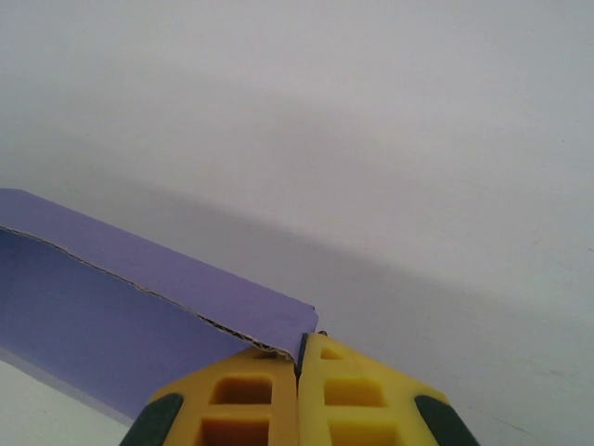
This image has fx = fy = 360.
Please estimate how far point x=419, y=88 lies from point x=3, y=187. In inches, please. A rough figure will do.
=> about 14 in
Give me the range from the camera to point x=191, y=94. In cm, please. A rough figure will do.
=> about 33 cm
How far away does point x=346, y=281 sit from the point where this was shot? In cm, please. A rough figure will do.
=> about 22 cm
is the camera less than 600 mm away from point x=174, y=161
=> yes
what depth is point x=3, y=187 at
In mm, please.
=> about 294 mm
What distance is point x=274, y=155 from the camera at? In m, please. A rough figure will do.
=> about 0.28 m
